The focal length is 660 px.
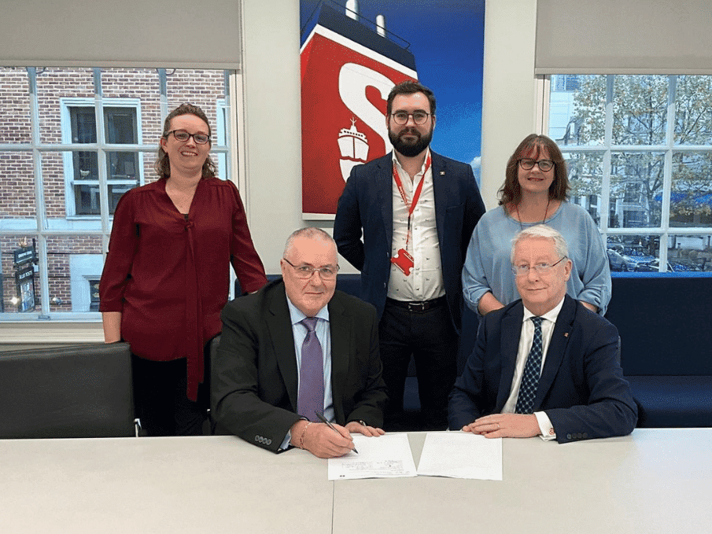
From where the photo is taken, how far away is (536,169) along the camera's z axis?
95.8 inches

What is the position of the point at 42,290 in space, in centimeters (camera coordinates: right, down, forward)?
(-190, 14, 408)

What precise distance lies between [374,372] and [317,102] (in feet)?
6.92

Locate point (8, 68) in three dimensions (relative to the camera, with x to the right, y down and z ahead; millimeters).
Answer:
(-2009, -1147, 3896)

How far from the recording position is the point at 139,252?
247 cm

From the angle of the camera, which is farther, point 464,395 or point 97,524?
point 464,395

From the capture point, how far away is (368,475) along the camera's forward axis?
1558 millimetres

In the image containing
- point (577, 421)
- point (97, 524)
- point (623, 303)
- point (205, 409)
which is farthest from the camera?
point (623, 303)

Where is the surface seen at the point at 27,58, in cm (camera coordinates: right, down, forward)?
(-180, -114, 369)

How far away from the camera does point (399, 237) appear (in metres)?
2.62

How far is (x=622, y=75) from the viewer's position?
385 cm

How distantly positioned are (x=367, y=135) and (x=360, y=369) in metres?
2.06

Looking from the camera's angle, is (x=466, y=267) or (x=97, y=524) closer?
(x=97, y=524)

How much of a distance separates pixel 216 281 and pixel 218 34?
1811 millimetres

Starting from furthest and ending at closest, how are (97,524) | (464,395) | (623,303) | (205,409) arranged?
1. (623,303)
2. (205,409)
3. (464,395)
4. (97,524)

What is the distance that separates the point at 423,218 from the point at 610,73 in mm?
1851

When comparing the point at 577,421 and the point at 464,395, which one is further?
the point at 464,395

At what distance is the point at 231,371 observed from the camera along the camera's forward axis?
1920 millimetres

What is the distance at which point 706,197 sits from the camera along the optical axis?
403 cm

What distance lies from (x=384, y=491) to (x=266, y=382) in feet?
1.97

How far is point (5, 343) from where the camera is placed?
3.95 meters

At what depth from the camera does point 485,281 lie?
2540 mm

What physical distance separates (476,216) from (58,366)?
1.65 m
